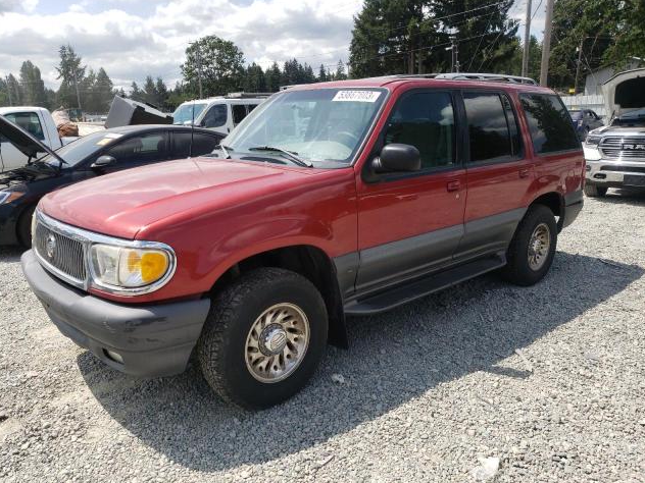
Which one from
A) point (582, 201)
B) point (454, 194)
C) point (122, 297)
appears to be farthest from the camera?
point (582, 201)

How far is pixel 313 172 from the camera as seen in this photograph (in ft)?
10.4

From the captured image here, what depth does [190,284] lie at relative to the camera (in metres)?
2.57

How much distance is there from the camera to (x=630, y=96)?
1112 cm

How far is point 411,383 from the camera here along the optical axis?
329 cm

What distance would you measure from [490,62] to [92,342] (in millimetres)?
48319

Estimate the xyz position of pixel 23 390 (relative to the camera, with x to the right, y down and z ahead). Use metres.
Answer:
(-1.90, 0.95, 3.25)

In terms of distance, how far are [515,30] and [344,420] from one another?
50.7 meters

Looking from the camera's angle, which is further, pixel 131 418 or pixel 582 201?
pixel 582 201

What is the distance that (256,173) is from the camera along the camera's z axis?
320 centimetres

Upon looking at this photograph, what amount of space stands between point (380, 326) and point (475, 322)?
790 mm

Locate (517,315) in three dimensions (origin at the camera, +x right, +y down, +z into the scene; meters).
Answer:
(1.66, 0.63, 4.34)

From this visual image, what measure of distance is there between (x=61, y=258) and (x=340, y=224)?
5.33ft

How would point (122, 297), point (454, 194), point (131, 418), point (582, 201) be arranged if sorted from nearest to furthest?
point (122, 297)
point (131, 418)
point (454, 194)
point (582, 201)

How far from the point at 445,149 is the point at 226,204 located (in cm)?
196

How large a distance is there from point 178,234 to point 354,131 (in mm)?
1492

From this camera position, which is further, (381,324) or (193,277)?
(381,324)

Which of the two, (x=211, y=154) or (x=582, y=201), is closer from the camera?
(x=211, y=154)

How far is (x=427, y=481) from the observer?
2460 mm

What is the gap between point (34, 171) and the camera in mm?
6538

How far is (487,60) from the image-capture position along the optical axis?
148ft

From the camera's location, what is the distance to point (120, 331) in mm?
2446

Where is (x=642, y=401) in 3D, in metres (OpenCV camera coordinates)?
(1.92, 0.96, 3.07)
